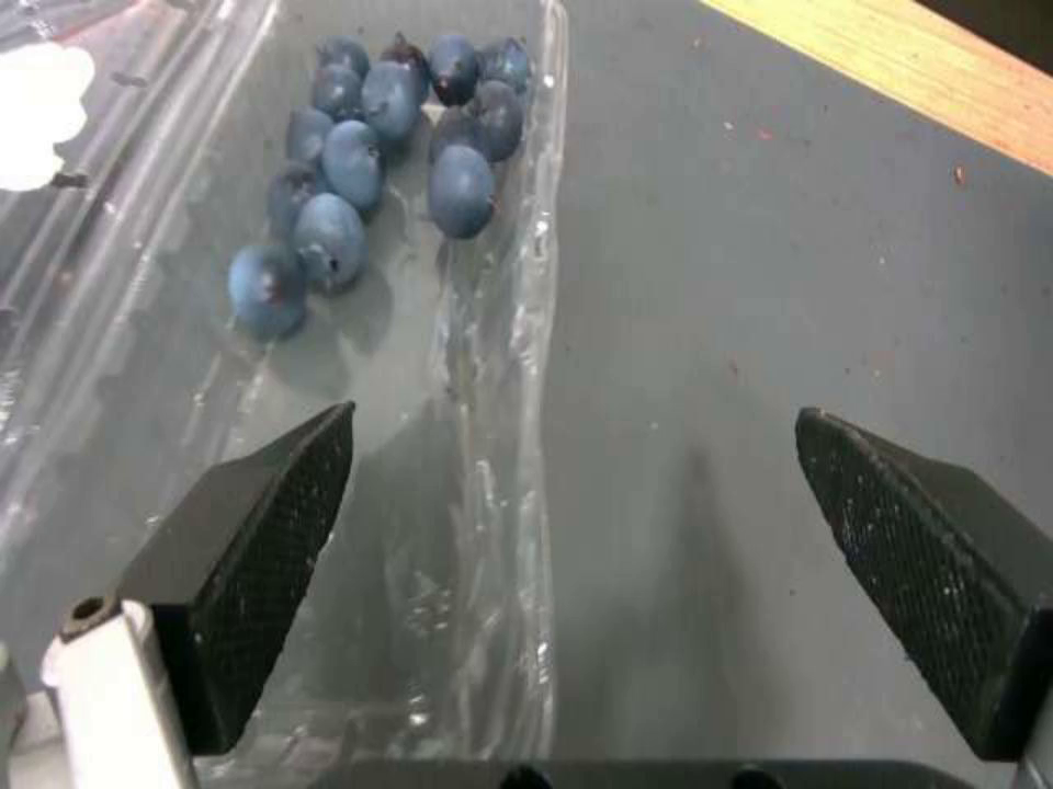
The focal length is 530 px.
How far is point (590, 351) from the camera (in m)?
0.165
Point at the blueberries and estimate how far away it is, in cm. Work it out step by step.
Position in the image: (373, 153)
Endpoints: (320, 165), (382, 165)
Span in pixels = 382 − 320 = 62 px
Actual span ≈ 1.9 cm
Depth = focal length × actual span / span in pixels = 530 × 1.9 / 62 = 16.2 cm
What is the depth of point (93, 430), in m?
0.134
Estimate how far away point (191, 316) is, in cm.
15.3
